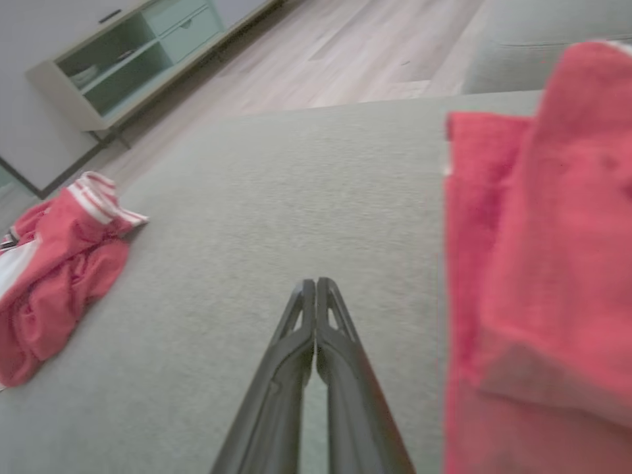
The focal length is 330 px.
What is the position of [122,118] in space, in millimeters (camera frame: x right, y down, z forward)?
(-1044, -635, 1767)

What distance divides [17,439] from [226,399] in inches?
7.90

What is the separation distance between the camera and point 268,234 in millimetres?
243

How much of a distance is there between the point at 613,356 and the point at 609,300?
1.4 cm

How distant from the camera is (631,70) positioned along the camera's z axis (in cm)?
11.6

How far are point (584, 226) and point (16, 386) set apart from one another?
15.65 inches

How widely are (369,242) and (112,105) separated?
2.10 metres

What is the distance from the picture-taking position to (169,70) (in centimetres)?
189.4

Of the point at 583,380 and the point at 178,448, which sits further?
the point at 178,448

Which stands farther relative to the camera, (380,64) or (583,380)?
(380,64)

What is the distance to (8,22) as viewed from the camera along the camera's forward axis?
61.27 inches

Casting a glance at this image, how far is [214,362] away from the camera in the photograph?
18.5 cm

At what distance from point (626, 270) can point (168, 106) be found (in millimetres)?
2341

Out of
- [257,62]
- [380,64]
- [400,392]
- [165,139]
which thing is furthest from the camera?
[257,62]

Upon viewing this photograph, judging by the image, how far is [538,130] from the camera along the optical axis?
0.11 m

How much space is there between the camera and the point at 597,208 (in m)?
0.09

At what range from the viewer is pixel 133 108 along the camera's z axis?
177.2cm

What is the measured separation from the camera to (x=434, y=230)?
188 mm

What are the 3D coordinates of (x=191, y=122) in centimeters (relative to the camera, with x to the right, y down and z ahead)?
(-64.0, -58.9, 170.8)

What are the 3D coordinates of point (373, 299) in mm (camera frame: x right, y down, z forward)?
(31, 34, 171)

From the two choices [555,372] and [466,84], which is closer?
[555,372]

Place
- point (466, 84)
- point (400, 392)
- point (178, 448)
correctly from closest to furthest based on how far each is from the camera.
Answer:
1. point (400, 392)
2. point (178, 448)
3. point (466, 84)

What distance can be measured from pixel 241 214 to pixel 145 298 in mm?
102
